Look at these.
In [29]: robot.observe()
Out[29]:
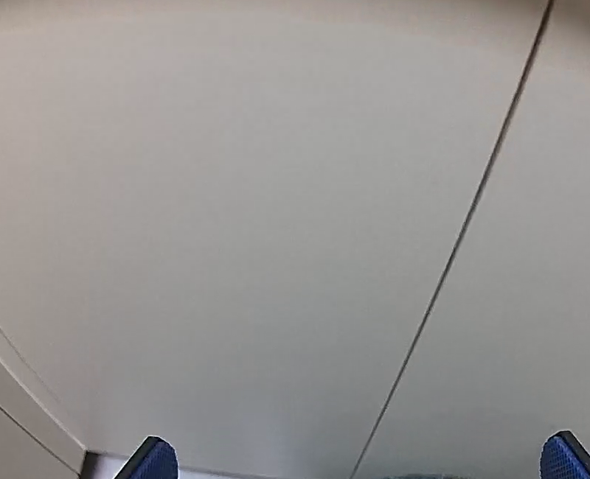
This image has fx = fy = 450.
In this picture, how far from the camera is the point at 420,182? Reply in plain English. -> The camera's distance to the point at 420,182 comes out to 9 inches.
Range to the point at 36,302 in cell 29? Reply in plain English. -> Along the camera's viewing axis, the point at 36,302 in cell 29 is 13 inches out.
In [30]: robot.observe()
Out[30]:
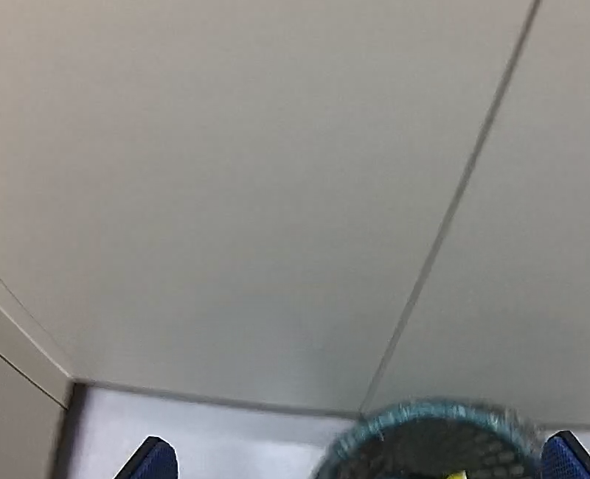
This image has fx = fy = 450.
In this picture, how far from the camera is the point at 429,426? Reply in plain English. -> From the lens, the point at 429,426 is about 17 inches away.
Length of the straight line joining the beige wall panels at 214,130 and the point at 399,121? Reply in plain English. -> From the beige wall panels at 214,130 to the point at 399,121 it is 4 inches.
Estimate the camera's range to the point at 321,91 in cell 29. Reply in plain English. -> The point at 321,91 in cell 29 sits 8 inches from the camera.
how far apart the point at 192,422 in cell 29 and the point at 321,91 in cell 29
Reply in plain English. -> Straight-line distance, the point at 192,422 in cell 29 to the point at 321,91 in cell 29: 16 inches.
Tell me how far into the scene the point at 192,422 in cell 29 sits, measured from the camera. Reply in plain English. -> The camera sees the point at 192,422 in cell 29 at a depth of 19 inches.
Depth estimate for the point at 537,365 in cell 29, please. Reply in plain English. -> Looking through the camera, the point at 537,365 in cell 29 is about 13 inches away.
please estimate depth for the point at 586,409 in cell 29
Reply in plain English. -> From where the picture was taken, the point at 586,409 in cell 29 is about 15 inches away.
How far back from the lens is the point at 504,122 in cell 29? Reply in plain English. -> The point at 504,122 in cell 29 has a depth from the camera of 8 inches.
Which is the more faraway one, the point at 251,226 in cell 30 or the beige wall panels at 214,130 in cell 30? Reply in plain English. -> Of the two, the point at 251,226 in cell 30 and the beige wall panels at 214,130 in cell 30, the farther is the point at 251,226 in cell 30.
